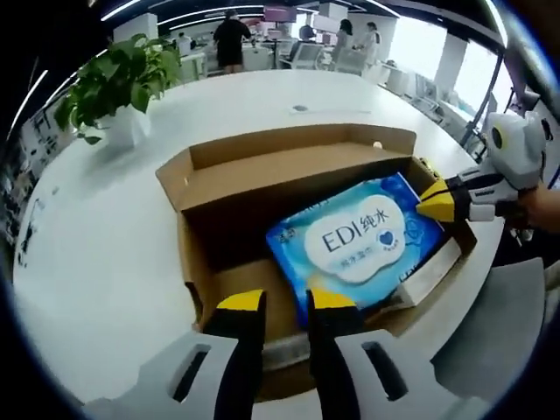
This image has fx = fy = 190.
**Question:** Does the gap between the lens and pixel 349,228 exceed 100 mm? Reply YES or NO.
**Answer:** YES

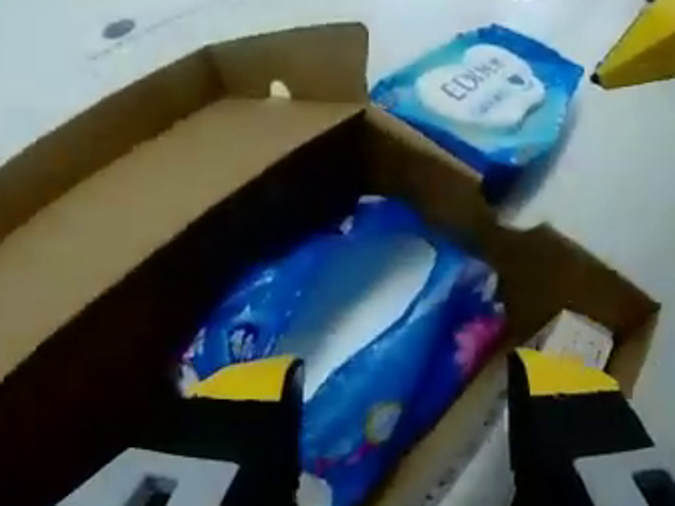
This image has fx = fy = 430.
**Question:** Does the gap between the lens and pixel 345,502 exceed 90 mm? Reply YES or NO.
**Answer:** YES

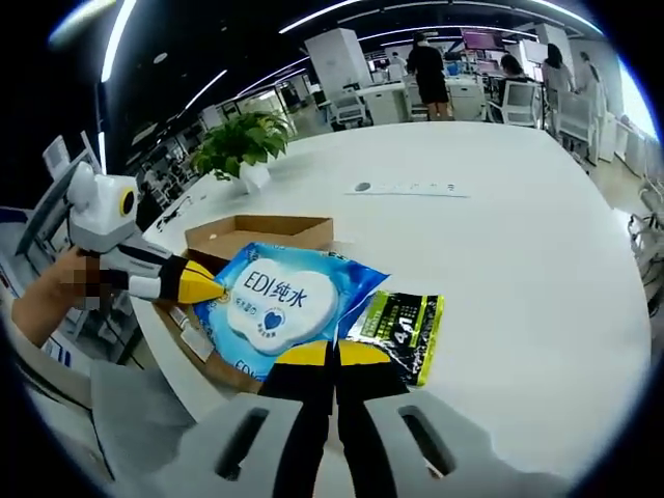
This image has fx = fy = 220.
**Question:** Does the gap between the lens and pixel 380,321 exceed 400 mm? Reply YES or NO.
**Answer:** NO

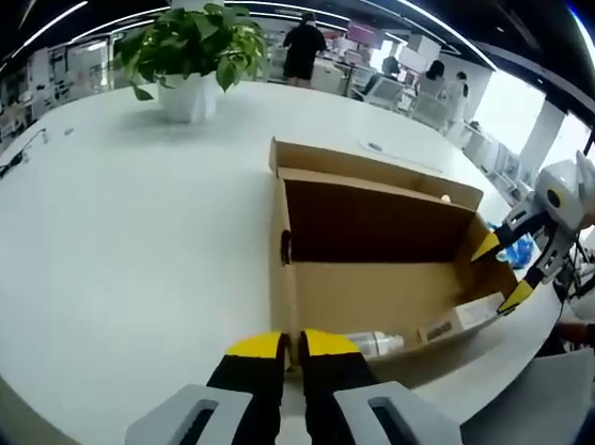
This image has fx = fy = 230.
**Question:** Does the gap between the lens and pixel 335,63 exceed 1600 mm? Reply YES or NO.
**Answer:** YES

